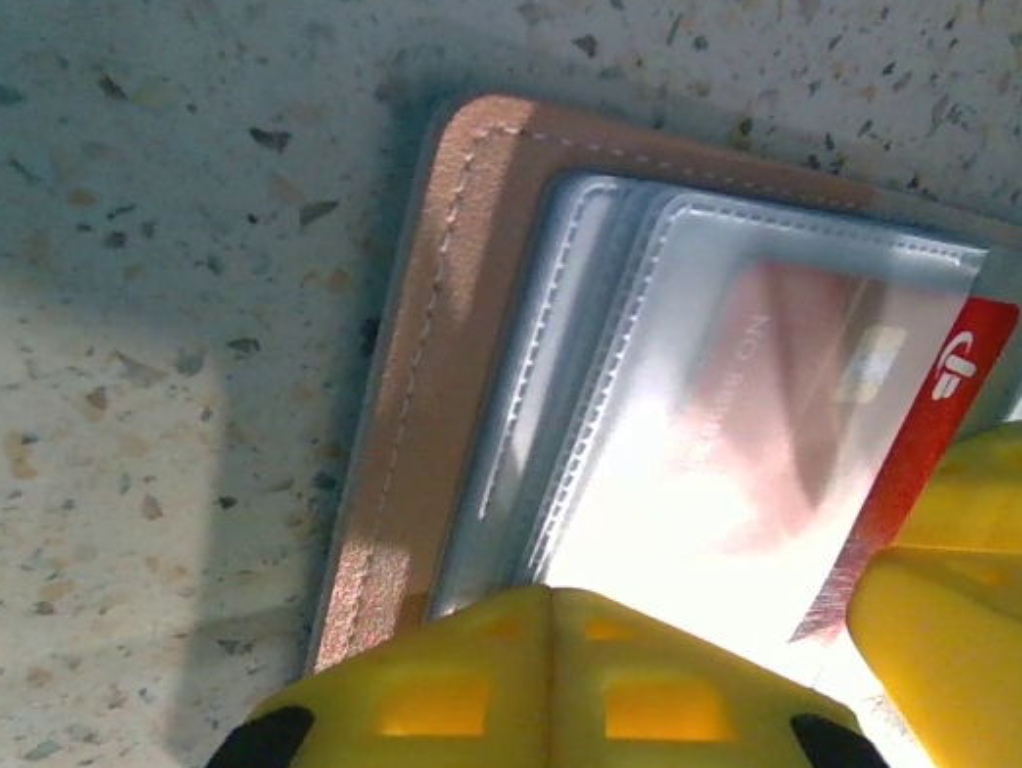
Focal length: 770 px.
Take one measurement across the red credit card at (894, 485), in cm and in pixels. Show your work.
Actual size ~ 6.0 cm
Edges: (809, 638), (997, 303)
Apparent size = sqrt((997 - 809)**2 + (638 - 303)**2) = 384 px
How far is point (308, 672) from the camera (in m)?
0.09
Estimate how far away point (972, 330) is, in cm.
10.4
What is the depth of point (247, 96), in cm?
6.3
